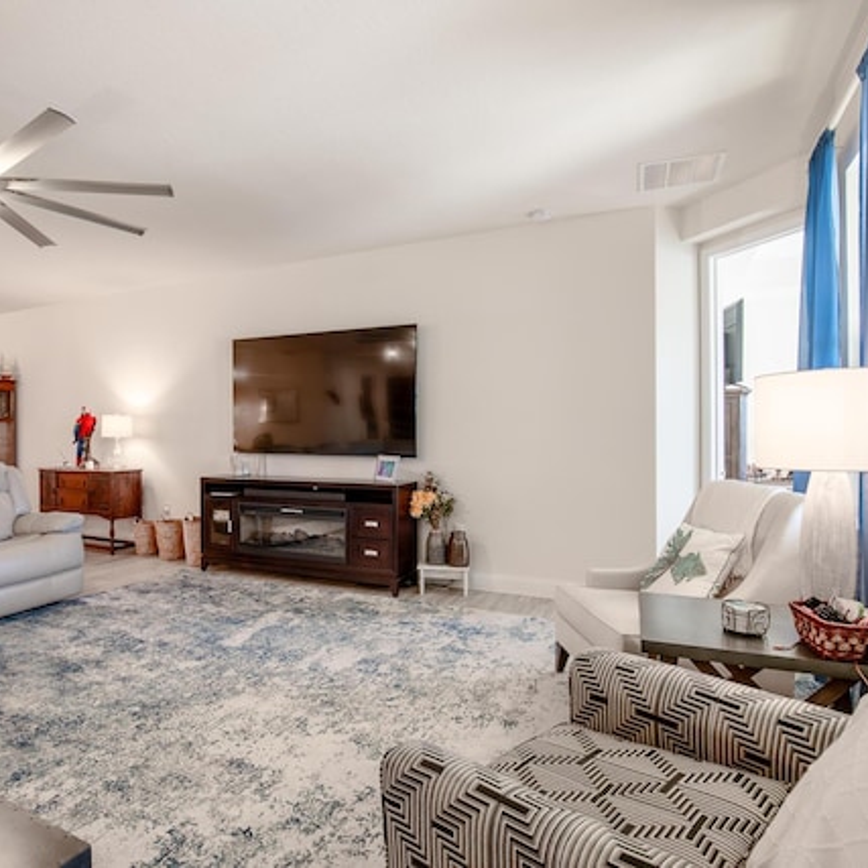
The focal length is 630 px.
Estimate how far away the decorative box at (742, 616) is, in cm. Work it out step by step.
Opposite edges: (721, 618), (770, 618)
Physical size ≈ 14.6 cm
Apparent size = 770 − 721 = 49 px
Depth = focal length × physical size / apparent size = 630 × 14.6 / 49 = 187.7 cm
